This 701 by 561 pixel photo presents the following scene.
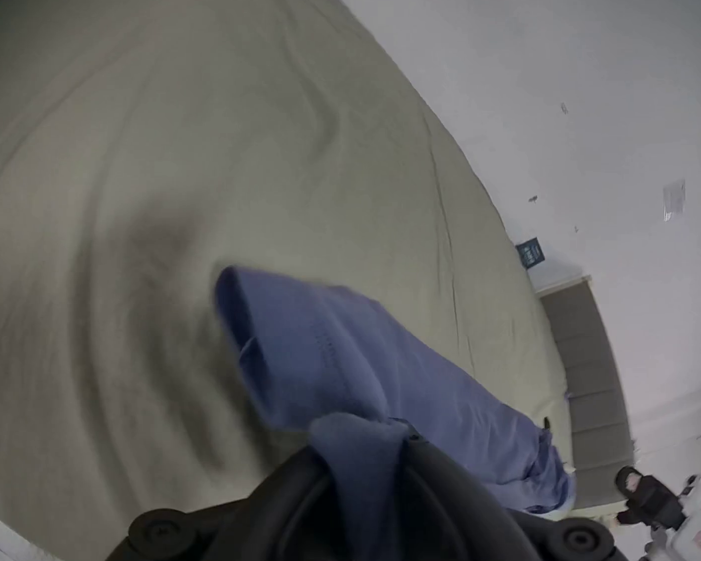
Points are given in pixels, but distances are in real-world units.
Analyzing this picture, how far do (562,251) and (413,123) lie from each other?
3.926 feet

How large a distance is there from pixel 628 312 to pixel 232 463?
231.4 cm

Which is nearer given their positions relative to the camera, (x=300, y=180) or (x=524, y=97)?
(x=300, y=180)

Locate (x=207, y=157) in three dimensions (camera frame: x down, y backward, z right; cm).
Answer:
(-7.1, -14.1, -8.3)

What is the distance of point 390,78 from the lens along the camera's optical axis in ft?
1.739

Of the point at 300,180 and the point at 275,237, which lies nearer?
the point at 275,237

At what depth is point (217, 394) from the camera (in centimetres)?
10.6

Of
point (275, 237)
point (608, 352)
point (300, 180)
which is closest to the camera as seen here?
point (275, 237)

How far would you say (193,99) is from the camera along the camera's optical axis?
14.1cm

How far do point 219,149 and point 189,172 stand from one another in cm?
2.9

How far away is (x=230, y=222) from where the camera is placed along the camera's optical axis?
5.57 inches

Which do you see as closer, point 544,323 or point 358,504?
point 358,504

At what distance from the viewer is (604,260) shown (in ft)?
3.701

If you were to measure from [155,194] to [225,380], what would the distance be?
93mm

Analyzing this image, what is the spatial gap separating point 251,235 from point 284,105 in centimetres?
13.4

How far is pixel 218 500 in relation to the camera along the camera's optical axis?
0.085 m

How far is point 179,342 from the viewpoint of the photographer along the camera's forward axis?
10.2 centimetres

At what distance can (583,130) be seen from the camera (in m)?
0.755

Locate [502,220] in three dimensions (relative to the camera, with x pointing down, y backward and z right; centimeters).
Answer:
(-29.1, -116.8, 69.7)

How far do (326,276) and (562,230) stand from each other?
1.406 meters

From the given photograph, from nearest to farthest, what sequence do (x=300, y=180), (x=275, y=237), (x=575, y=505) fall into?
(x=275, y=237), (x=300, y=180), (x=575, y=505)

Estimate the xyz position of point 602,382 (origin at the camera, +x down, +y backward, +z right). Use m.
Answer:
(0.412, -0.812, 1.058)

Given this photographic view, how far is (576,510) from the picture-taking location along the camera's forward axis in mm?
568
